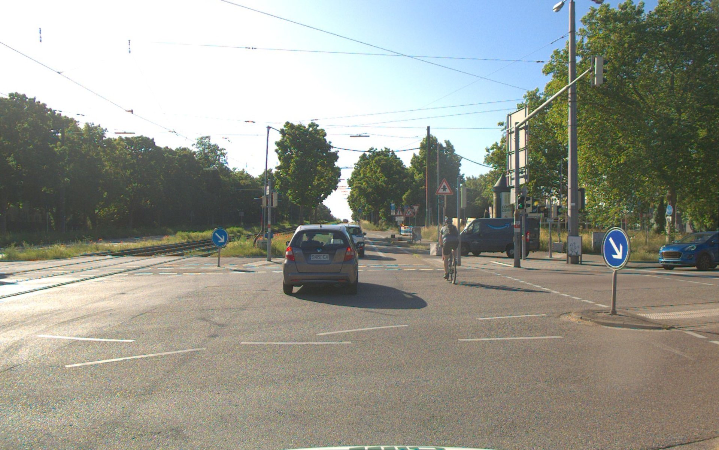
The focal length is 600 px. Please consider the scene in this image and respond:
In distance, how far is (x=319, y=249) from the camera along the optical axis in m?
12.5

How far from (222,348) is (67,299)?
6304mm

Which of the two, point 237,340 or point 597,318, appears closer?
point 237,340

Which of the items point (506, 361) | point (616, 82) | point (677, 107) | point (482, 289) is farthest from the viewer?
point (677, 107)

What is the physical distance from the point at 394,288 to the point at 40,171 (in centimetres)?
4636

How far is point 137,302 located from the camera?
11.4m

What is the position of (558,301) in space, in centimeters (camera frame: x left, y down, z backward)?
(-382, 151, -1197)

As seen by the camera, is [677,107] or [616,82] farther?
[677,107]

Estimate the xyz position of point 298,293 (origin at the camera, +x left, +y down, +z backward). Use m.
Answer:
(1.44, 1.48, -12.98)

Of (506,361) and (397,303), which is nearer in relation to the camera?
(506,361)

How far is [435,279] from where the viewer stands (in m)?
16.7

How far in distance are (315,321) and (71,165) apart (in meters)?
63.8

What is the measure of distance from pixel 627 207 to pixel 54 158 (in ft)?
152

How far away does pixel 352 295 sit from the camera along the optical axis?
42.2 feet

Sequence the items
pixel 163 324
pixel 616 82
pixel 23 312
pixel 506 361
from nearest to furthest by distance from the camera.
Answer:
1. pixel 506 361
2. pixel 163 324
3. pixel 23 312
4. pixel 616 82

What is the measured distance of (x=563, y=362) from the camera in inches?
264

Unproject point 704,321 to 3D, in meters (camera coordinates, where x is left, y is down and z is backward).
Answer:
(-5.24, 1.48, -9.33)

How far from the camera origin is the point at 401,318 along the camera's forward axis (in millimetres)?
9587

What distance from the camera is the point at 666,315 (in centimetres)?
988

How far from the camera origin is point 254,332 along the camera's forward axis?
8351 mm

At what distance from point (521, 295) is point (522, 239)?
18666 millimetres

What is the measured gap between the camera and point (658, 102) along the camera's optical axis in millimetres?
47613

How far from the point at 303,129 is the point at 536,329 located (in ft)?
135
